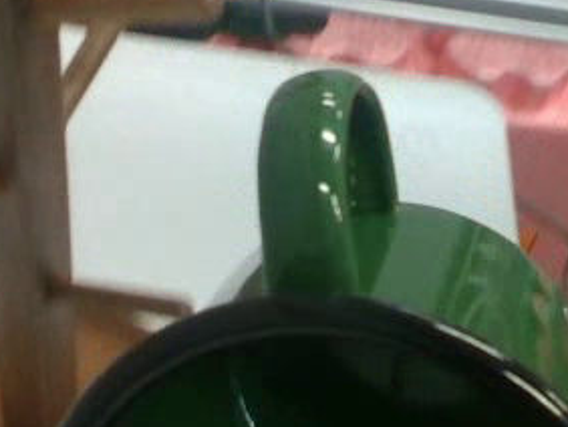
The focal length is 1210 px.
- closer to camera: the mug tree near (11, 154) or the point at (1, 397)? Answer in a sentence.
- The mug tree near (11, 154) is nearer the lens.
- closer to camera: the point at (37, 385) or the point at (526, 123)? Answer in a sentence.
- The point at (37, 385) is nearer the lens.
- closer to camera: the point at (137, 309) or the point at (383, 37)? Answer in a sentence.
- The point at (137, 309) is nearer the lens.
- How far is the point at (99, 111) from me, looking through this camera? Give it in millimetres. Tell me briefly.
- Approximately 715 mm.
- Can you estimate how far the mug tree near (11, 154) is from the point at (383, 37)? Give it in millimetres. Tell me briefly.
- Close to 774 mm.
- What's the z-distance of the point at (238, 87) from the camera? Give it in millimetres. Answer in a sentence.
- That's 744 mm.
